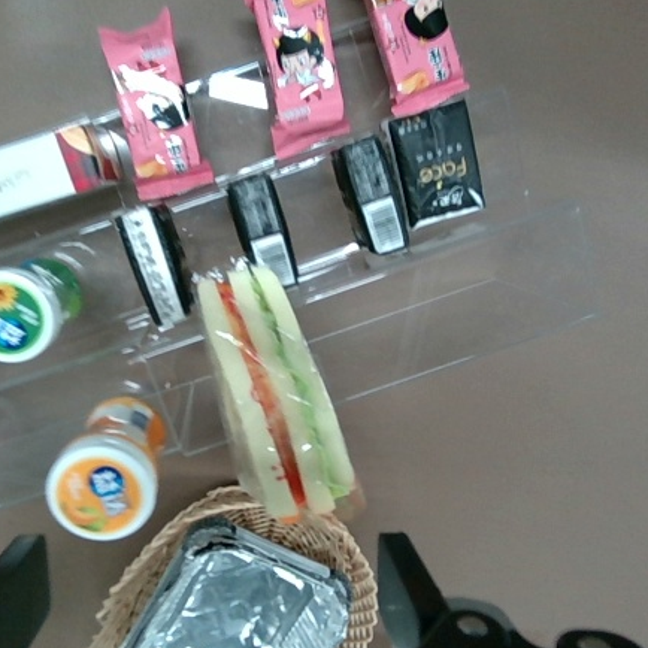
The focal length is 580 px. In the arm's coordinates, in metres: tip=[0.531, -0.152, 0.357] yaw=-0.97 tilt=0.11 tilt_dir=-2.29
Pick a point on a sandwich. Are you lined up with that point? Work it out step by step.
Sandwich: pixel (276, 390)
Going straight down, the gripper lands at: (229, 372)
Gap right in the picture ≈ 0.026 m
Gap up in the picture ≈ -0.008 m
Picture right, in the arm's axes = (cos(yaw), sin(yaw)) = (cos(-0.97), sin(-0.97)) = (0.565, -0.825)
Picture up, in the arm's axes = (-sin(yaw), cos(yaw)) = (0.825, 0.565)
Move = gap right · picture right + gap up · picture up = 0.026 · (0.565, -0.825) + (-0.008) · (0.825, 0.565) = (0.008, -0.026) m
Goal = tip + move = (0.531, -0.152) + (0.008, -0.026) = (0.539, -0.178) m
Length of the move = √(0.008² + (-0.026)²) = 0.027 m
Lined up (within 0.02 m)? 0.027 ≥ 0.02, so no
